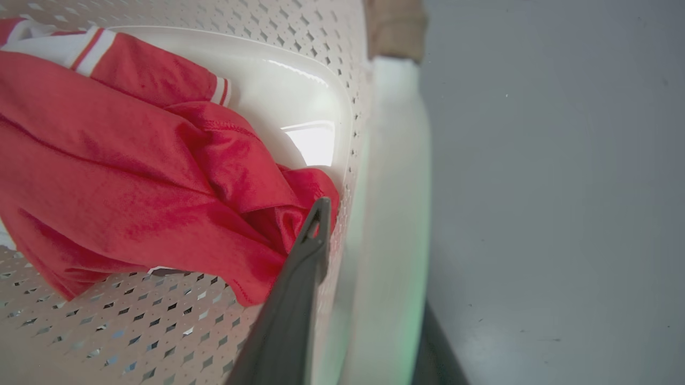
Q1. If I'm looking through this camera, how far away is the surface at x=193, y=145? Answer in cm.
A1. 19.3 centimetres.

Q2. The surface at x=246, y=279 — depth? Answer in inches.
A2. 7.0 inches.

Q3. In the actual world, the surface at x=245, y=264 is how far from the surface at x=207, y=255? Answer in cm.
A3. 2.4 centimetres.

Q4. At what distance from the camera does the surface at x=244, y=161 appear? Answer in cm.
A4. 18.7 centimetres.

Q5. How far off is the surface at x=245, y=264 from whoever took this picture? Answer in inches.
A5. 6.9 inches.

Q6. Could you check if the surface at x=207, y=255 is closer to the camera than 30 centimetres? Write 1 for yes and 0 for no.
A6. 1

